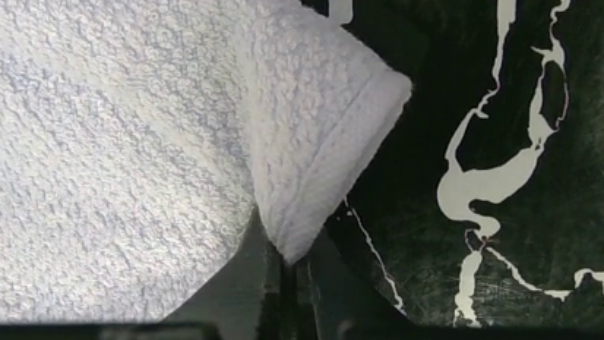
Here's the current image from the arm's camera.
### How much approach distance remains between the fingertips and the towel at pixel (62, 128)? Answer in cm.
2.2 centimetres.

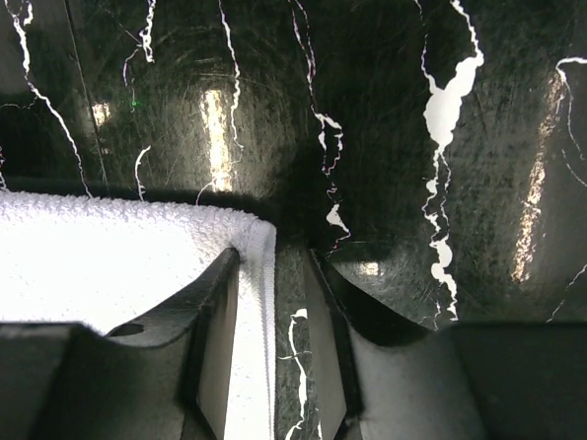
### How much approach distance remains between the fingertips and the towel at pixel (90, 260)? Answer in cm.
0.8 centimetres.

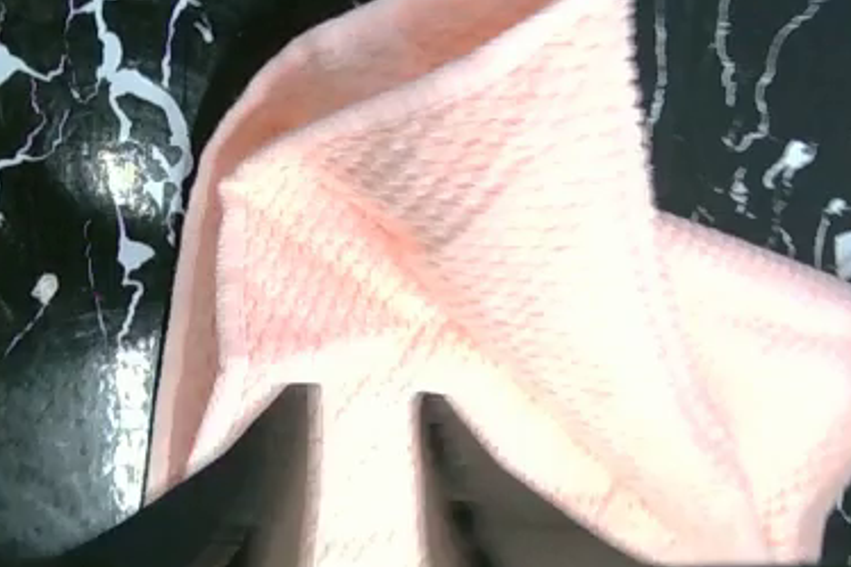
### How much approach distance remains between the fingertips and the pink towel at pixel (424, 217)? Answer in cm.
5.2 centimetres.

